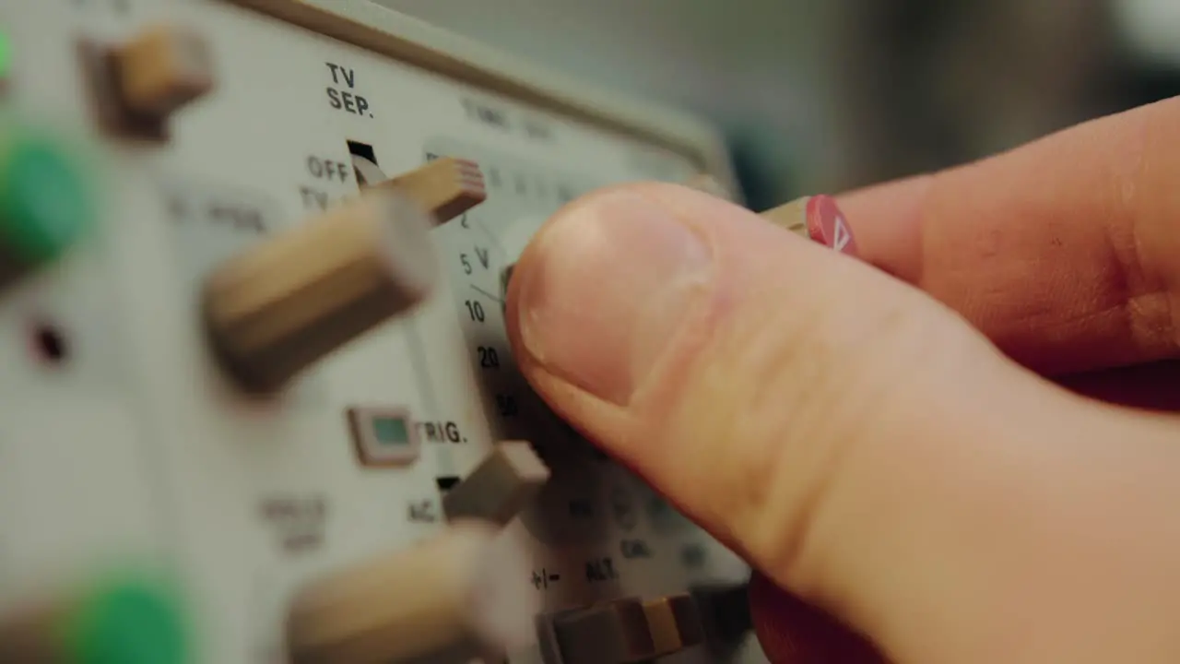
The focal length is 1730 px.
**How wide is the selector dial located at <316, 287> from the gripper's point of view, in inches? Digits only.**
0.3

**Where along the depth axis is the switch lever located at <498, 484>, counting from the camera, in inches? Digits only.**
4.9

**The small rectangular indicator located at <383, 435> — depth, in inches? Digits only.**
5.0

